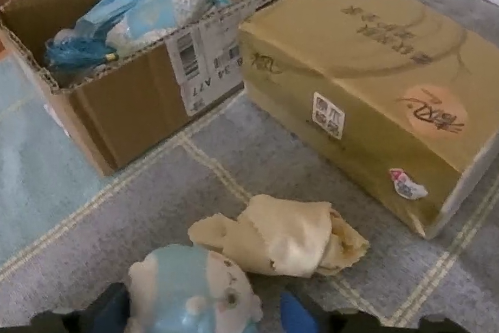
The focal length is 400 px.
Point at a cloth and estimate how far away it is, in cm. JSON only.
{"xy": [278, 237], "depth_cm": 15.9}
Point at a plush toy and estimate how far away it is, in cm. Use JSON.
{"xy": [194, 305], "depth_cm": 13.2}
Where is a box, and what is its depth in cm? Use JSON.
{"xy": [410, 102], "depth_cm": 14.5}
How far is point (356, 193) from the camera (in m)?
0.20
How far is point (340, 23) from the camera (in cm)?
17.8
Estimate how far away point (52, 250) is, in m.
0.21
